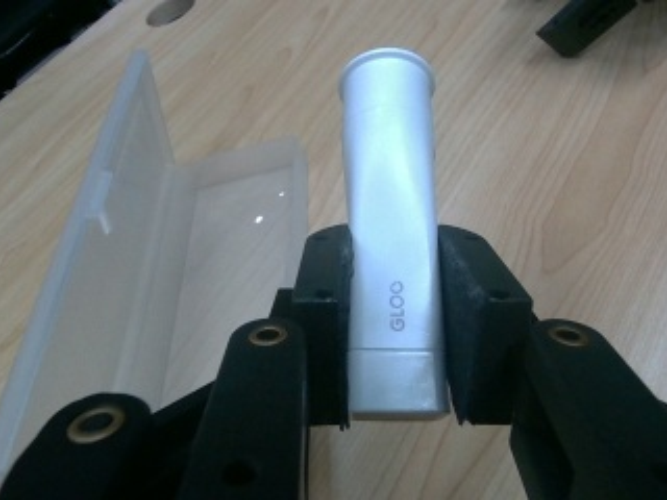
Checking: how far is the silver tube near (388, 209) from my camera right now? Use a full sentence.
In this image, the depth of the silver tube near (388, 209) is roughly 10 cm.
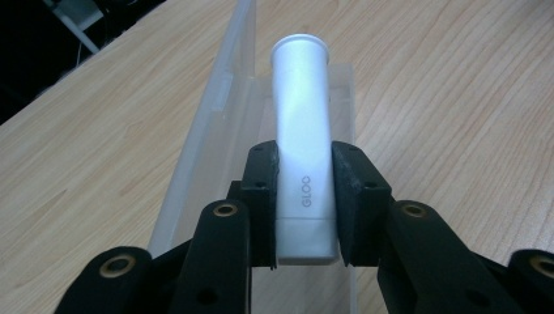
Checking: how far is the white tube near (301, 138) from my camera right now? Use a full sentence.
In this image, the depth of the white tube near (301, 138) is roughly 10 cm.
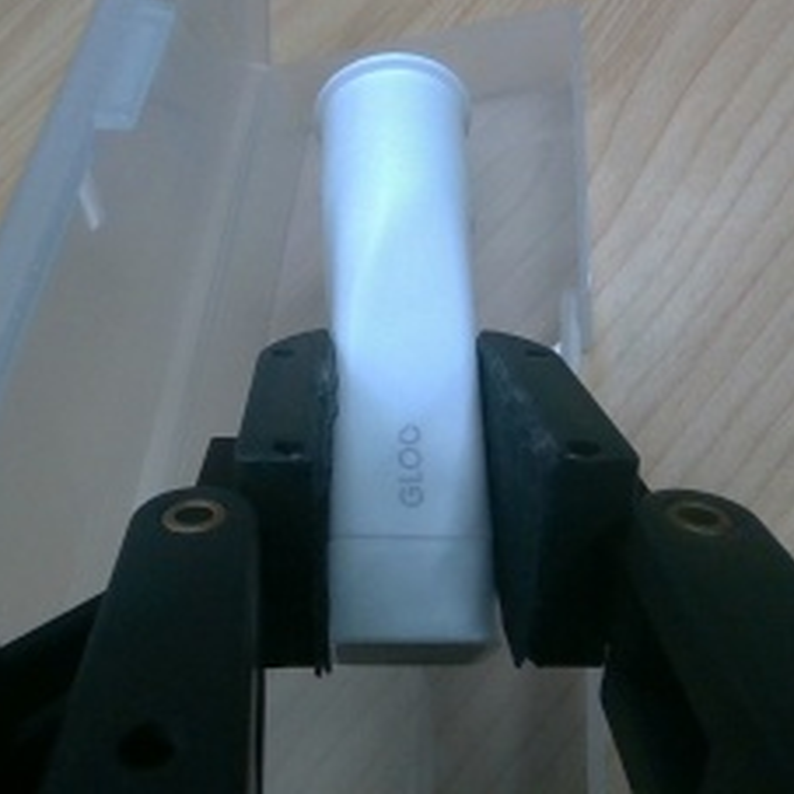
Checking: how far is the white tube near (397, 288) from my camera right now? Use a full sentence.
In this image, the depth of the white tube near (397, 288) is roughly 10 cm.
